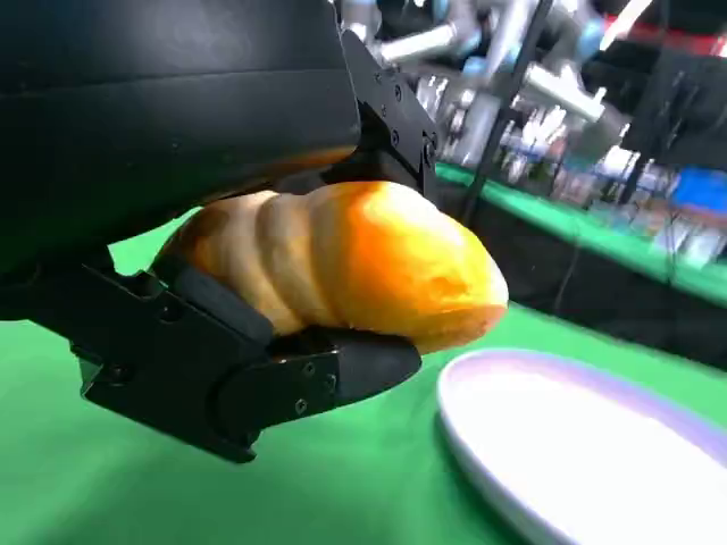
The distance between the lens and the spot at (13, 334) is 221 millimeters.
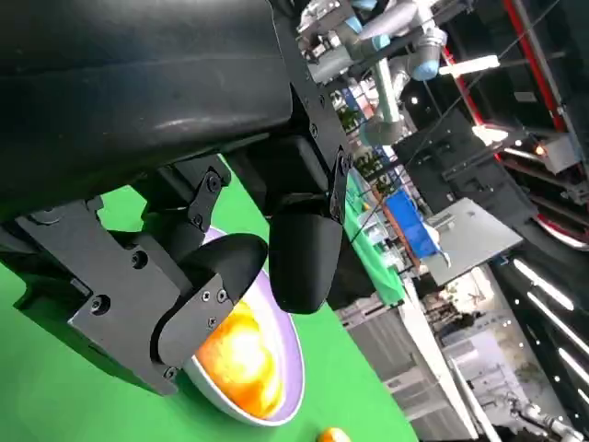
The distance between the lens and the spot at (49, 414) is 174 millimeters.
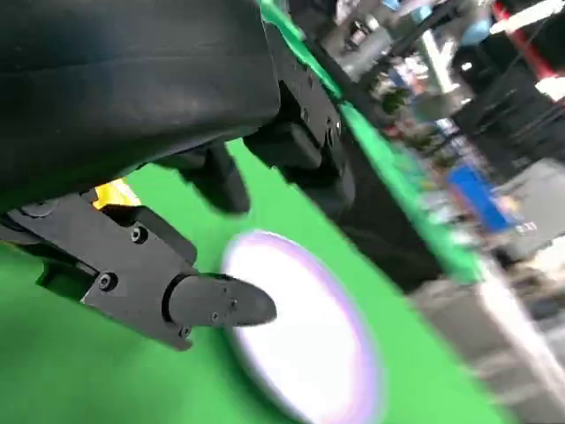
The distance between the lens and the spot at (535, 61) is 4112 millimeters.
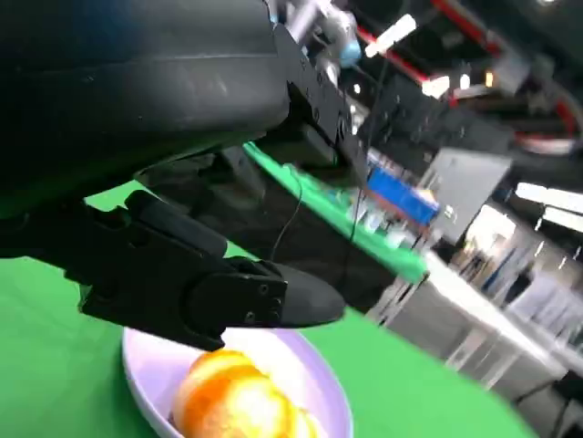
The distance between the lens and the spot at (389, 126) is 2394 millimeters.
